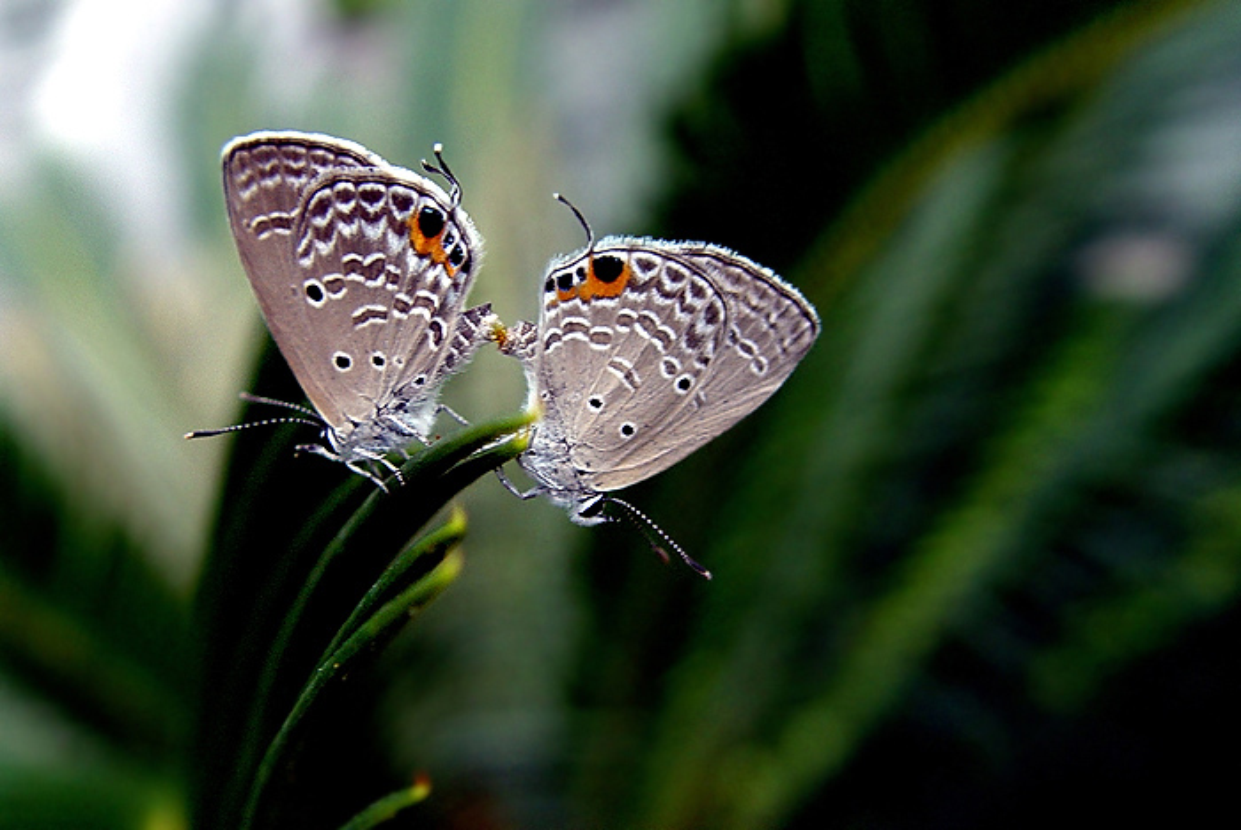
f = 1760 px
How distant is the pair of butterflies located at (415, 328) from the butterfly located at (646, 362)?
=> 12 millimeters
distance from the point at (610, 350) to the point at (110, 618)?
=> 42 millimeters
Based on this photo, what's the distance between the point at (348, 541) and the point at (445, 309)?
=> 24 millimeters
